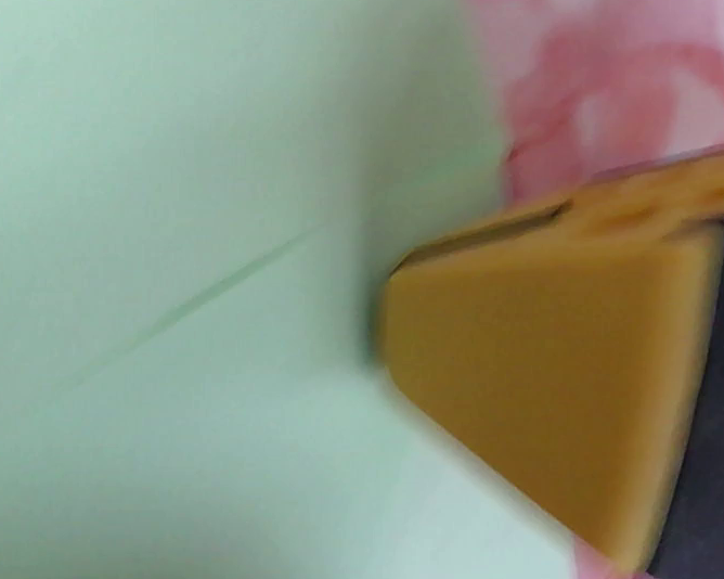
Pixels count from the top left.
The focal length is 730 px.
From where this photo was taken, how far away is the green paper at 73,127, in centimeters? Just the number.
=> 6.1
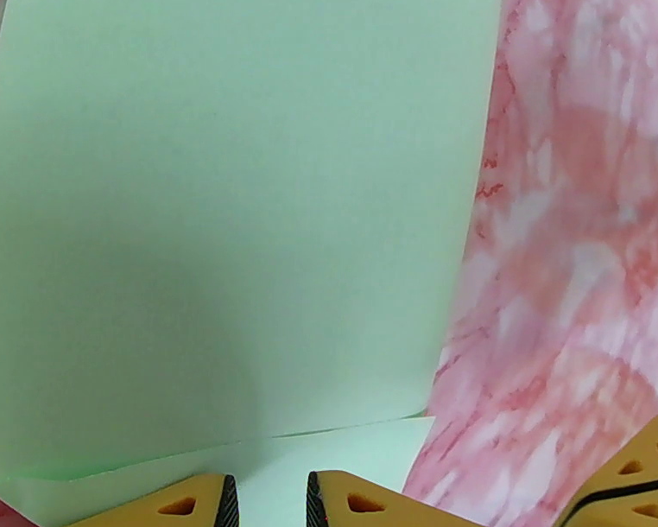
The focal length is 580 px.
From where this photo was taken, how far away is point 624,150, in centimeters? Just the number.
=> 22.2
